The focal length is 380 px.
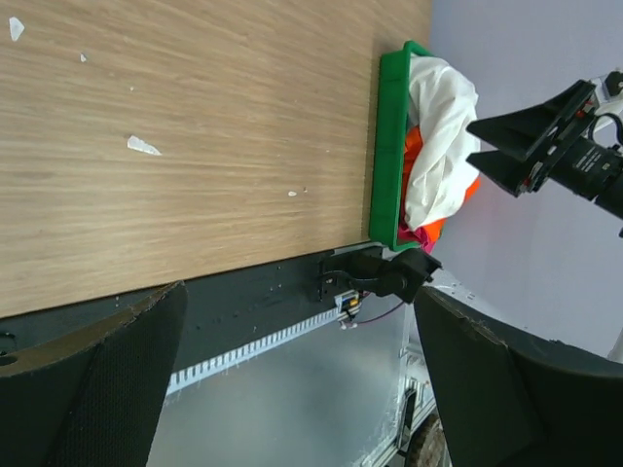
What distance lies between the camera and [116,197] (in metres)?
0.358

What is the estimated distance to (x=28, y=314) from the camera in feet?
1.034

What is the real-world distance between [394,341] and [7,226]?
0.792 metres

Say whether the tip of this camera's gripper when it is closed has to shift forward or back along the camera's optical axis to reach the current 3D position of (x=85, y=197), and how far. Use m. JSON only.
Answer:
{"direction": "forward", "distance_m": 0.187}

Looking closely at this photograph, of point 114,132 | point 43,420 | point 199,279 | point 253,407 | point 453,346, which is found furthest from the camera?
point 253,407

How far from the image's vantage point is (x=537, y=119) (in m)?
0.418

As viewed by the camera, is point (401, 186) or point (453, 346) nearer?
point (453, 346)

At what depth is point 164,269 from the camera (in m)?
0.409

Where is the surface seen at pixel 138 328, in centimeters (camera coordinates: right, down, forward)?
(-4.6, 2.5, 10.2)

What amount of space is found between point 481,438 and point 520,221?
0.817 meters

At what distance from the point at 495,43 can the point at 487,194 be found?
1.032 ft

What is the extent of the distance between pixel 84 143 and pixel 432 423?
1545 mm

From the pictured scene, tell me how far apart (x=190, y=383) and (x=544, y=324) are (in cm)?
71.9

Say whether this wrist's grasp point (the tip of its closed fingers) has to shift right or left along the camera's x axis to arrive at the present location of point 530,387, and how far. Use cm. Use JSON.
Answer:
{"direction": "right", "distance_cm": 4.5}

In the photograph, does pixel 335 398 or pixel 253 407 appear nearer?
pixel 253 407

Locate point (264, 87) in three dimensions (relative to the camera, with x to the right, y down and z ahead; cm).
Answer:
(-6.1, -18.8, 48.2)

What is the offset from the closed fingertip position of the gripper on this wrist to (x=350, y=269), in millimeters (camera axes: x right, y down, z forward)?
(71, 41, 526)

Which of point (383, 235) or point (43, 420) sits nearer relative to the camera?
point (43, 420)

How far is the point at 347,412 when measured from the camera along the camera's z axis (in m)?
0.769

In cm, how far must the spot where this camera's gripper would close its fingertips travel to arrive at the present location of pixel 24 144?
28.1

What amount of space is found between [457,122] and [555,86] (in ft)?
0.818

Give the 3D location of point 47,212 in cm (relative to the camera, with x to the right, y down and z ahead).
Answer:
(-22.1, -1.9, 31.5)

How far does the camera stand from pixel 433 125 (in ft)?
2.188

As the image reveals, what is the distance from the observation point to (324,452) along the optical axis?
72.2 centimetres

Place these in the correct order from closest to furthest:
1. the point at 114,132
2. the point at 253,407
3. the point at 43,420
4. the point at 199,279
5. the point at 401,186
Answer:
the point at 43,420, the point at 114,132, the point at 199,279, the point at 253,407, the point at 401,186

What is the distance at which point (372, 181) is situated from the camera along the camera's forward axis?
0.724m

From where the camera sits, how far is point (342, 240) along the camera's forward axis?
2.214 feet
